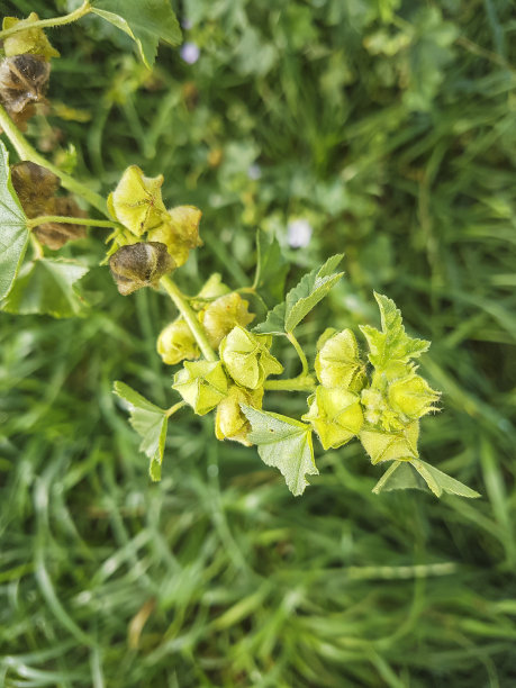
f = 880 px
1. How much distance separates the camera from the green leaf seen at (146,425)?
22 centimetres
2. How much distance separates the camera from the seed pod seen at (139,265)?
19 centimetres
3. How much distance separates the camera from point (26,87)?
21 centimetres
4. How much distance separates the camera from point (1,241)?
20 centimetres
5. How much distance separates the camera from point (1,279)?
19 centimetres
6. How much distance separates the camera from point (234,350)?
19 centimetres
